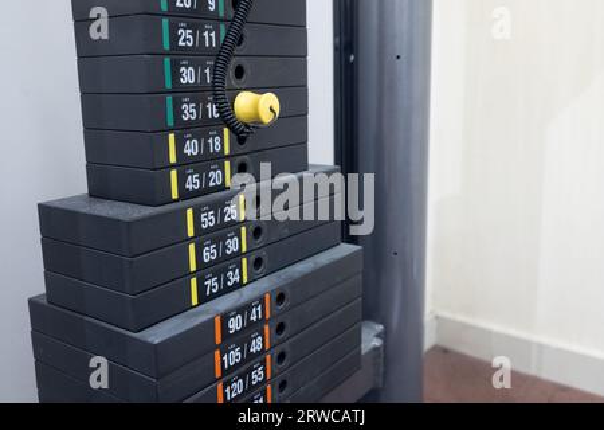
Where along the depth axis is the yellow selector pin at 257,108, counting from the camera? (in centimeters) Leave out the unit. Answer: 83.4
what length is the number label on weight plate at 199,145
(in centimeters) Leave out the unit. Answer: 5.6
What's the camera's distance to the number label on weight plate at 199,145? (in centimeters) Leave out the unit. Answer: 82.6
